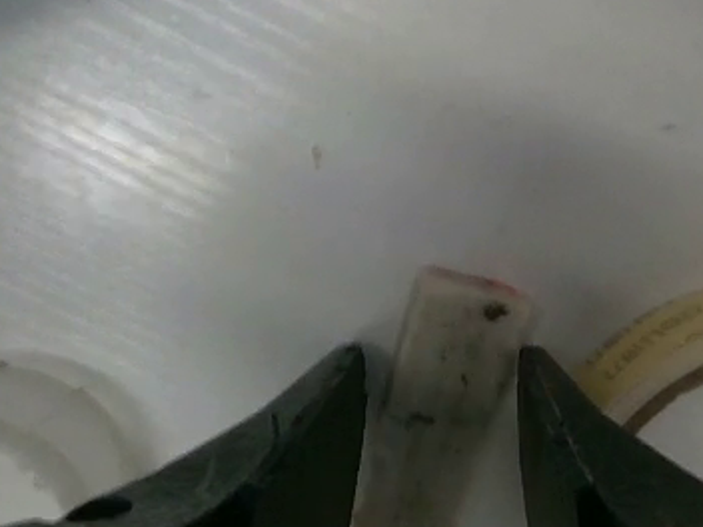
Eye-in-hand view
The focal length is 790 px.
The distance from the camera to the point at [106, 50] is one hundred forty millimetres.
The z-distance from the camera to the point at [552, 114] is one hundred thirty-nine millimetres.
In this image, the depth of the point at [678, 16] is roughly one hundred thirty-three millimetres.
